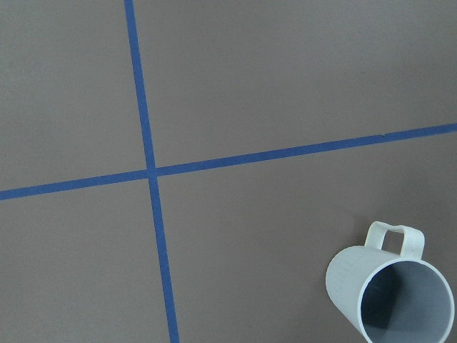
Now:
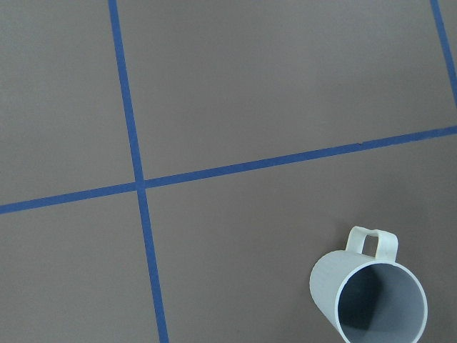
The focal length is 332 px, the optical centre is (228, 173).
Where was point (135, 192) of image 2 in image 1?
[146, 180]
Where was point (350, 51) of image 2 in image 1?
[374, 37]
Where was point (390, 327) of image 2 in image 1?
[412, 327]
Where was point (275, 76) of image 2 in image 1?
[295, 62]
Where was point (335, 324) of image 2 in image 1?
[355, 323]
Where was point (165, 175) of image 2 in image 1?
[177, 163]
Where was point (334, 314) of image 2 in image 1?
[356, 313]
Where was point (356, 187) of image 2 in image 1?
[377, 181]
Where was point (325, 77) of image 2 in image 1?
[348, 64]
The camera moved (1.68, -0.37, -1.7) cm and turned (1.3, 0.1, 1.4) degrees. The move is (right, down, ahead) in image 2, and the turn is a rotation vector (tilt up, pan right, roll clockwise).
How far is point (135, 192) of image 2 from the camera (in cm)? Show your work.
Same point in image 1: (146, 180)
Lens distortion: small
Without the rotation = (146, 180) rotated by (-1.3, -0.1, -1.4) degrees = (146, 190)
Shift in x = 146 − 135 = 11 px
Pixels from centre = 146 − 228 = -82 px
Depth = (focal length × move right − pixels from centre × move ahead) ÷ shift = (332 × 1.68 − (-82) × (-1.7)) ÷ 11 = (557.76 − 139.4) ÷ 11 = 418.36 ÷ 11 = 38.0 cm
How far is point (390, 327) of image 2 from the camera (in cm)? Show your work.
Same point in image 1: (412, 327)
Lens distortion: small
Without the rotation = (412, 327) rotated by (-1.3, -0.1, -1.4) degrees = (417, 331)
Shift in x = 417 − 390 = 27 px
Pixels from centre = 417 − 228 = 189 px
Depth = (focal length × move right − pixels from centre × move ahead) ÷ shift = (332 × 1.68 − 189 × (-1.7)) ÷ 27 = (557.76 − (-321.3)) ÷ 27 = 879.06 ÷ 27 = 32.6 cm
